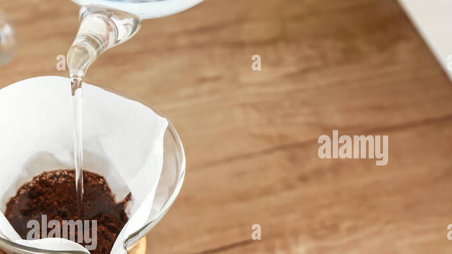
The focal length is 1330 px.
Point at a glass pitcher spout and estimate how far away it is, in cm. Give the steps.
Pixel: (98, 36)
Edges: (68, 66), (127, 12)
Apparent span = √((127 - 68)² + (66 - 12)²) = 80 px
True span ≈ 4.0 cm
Depth = focal length · true span / apparent span = 1330 · 4.0 / 80 = 66.5 cm
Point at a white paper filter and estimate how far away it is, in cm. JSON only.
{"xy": [47, 146], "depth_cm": 74.1}
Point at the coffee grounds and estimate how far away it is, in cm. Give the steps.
Pixel: (64, 208)
Edges: (12, 197), (126, 221)
Apparent span = √((126 - 12)² + (221 - 197)²) = 116 px
True span ≈ 6.3 cm
Depth = focal length · true span / apparent span = 1330 · 6.3 / 116 = 72.2 cm
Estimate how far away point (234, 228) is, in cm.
90.6
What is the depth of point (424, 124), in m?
0.963
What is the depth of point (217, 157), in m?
0.942
